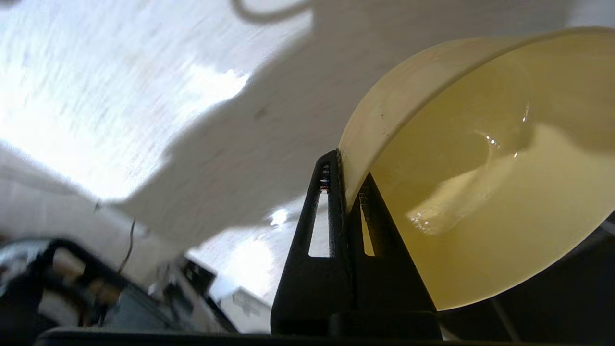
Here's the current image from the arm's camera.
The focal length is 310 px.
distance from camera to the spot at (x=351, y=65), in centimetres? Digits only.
21.3
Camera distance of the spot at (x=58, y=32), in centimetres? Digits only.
20.0
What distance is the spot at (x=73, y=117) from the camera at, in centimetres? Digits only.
22.9
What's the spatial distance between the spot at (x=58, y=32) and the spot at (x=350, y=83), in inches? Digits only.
7.7
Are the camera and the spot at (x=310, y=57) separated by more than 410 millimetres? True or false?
false
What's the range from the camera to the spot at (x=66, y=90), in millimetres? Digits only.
219
